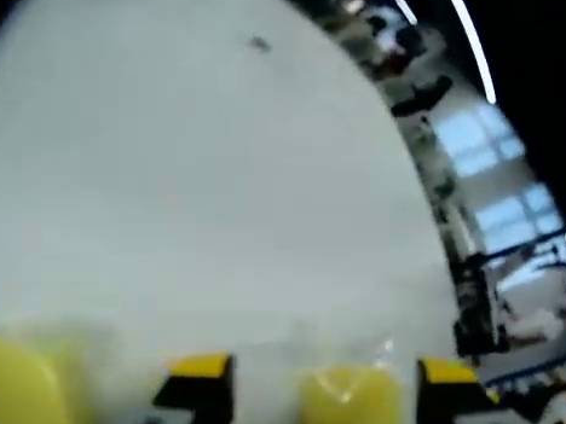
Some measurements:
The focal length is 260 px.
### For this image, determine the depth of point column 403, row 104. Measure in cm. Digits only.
268.5

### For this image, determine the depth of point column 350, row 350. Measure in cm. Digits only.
18.6

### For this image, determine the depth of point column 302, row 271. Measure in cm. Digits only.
19.0

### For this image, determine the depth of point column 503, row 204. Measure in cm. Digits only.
283.5

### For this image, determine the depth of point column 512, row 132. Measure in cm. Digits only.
287.6

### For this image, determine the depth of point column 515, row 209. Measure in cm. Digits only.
267.7

